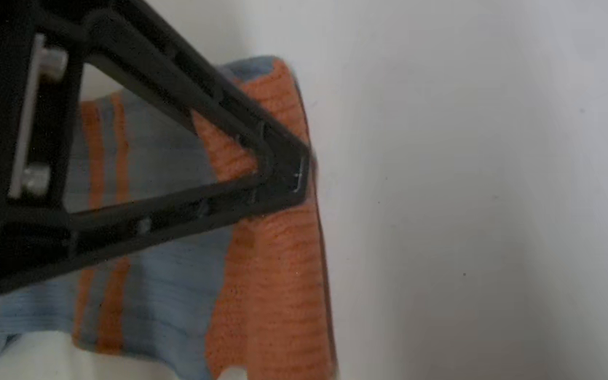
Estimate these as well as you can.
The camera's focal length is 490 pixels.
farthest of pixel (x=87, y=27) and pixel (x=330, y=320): Pixel (x=330, y=320)
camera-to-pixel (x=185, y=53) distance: 4.2 inches
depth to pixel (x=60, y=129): 3.7 inches
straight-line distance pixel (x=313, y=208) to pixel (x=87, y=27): 2.9 inches
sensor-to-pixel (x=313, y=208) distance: 5.5 inches
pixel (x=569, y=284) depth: 4.1 inches
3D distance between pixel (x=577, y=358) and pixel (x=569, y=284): 0.6 inches
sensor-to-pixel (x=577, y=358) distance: 4.1 inches
